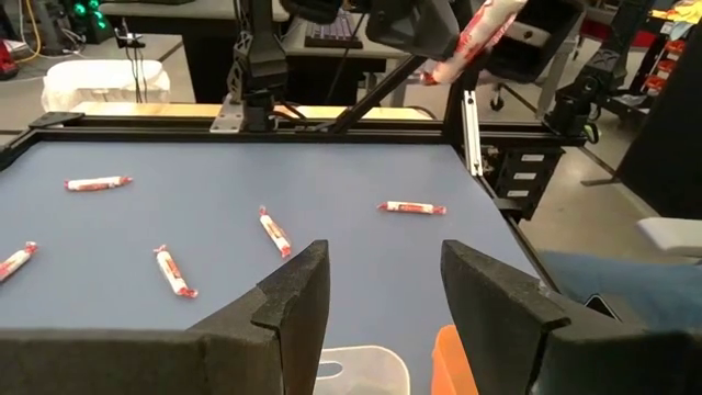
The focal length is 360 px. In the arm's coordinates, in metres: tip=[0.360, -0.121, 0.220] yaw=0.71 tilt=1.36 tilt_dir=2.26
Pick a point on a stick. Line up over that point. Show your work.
Stick: at (483, 26)
Where the gripper would land: below the image
Error right in the image ≈ 0.042 m
Error up in the image ≈ 0.087 m
Image right, in the arm's axes = (cos(yaw), sin(yaw)) = (cos(0.71), sin(0.71)) = (0.758, 0.652)
Image up, in the arm's axes = (-sin(yaw), cos(yaw)) = (-0.652, 0.758)
Move = error right × image right + error up × image up = 0.042 × (0.758, 0.652) + 0.087 × (-0.652, 0.758) = (-0.025, 0.093) m
Goal = tip + move = (0.360, -0.121) + (-0.025, 0.093) = (0.335, -0.028) m
Distance to move = √((-0.025)² + 0.093²) = 0.096 m
Lined up already (within 0.02 m)? 0.096 ≥ 0.02, so no
